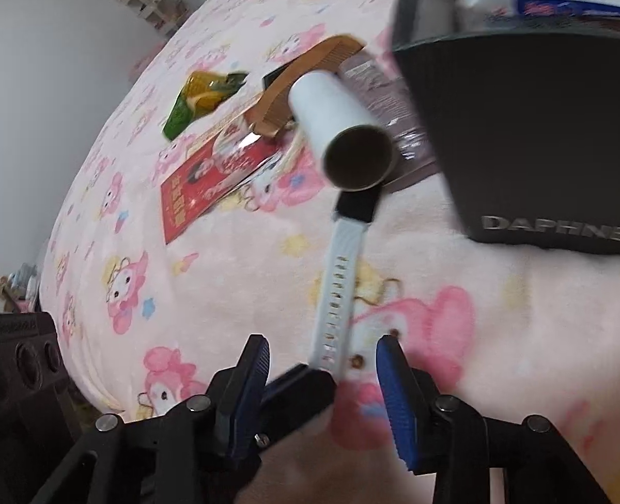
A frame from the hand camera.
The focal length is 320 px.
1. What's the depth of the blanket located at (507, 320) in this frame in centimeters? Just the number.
11.4
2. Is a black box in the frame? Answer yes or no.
yes
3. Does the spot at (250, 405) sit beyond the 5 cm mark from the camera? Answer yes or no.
yes
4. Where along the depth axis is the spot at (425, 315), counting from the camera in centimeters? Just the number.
13.4
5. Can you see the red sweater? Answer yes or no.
no
